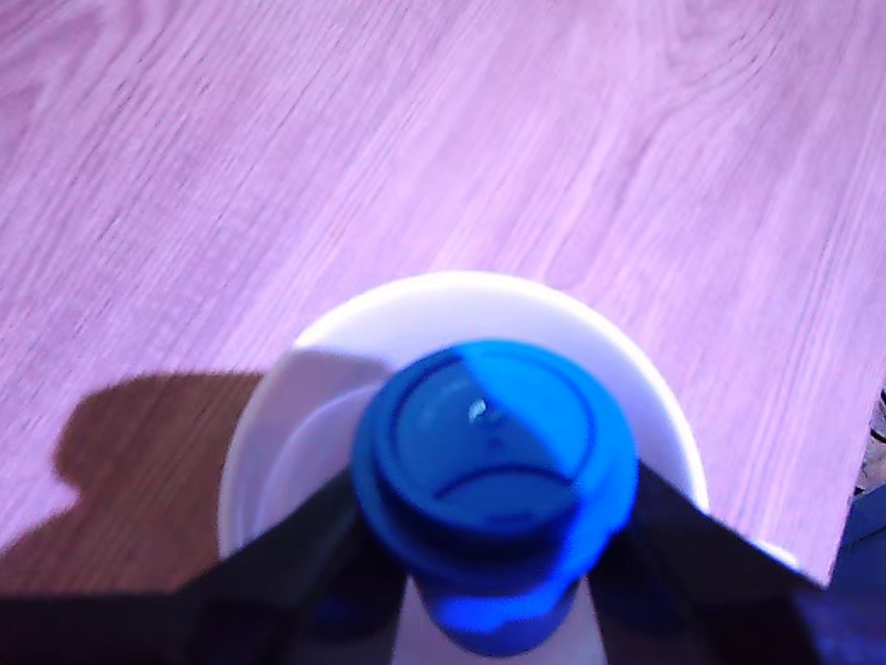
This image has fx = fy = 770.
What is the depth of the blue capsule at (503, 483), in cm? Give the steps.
Actual size: about 3.0 cm
Opposite edges: (398, 557), (617, 404)
Size in pixels = sqrt((617 - 398)^2 + (557 - 404)^2) = 267 px
Distance = focal length * actual size / size in pixels = 770 * 3.0 / 267 = 8.7 cm
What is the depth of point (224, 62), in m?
0.262
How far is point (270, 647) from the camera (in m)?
0.065
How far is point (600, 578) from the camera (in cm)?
10.5
